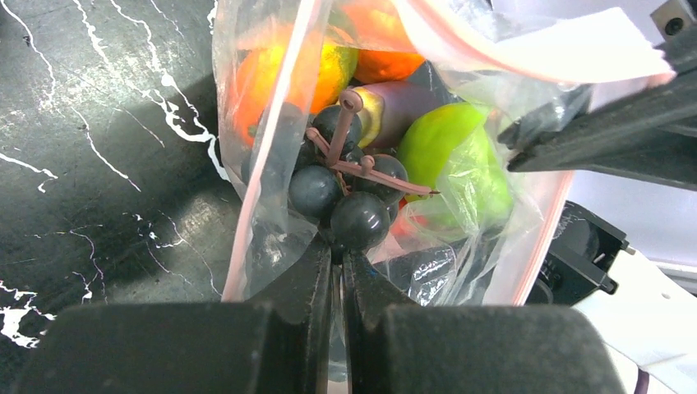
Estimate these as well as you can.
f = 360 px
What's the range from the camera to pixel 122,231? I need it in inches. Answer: The depth is 7.9 in.
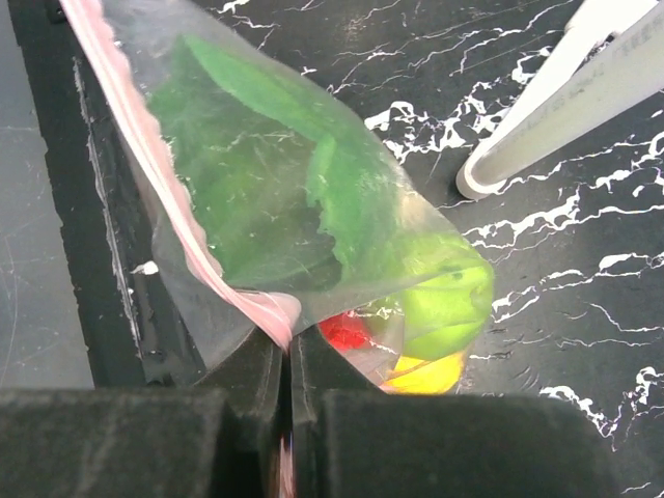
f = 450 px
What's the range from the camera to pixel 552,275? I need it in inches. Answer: The depth is 16.2 in.
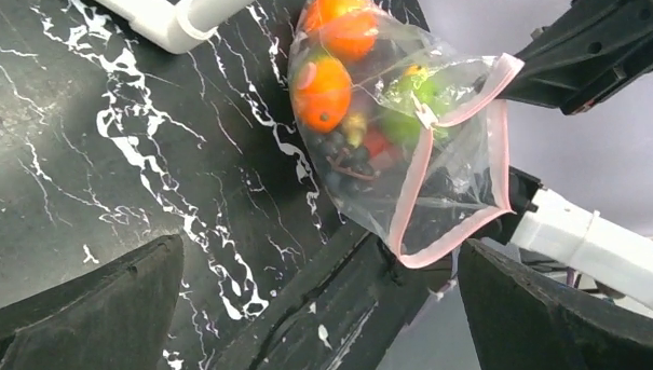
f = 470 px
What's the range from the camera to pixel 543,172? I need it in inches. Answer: The depth is 32.1 in.
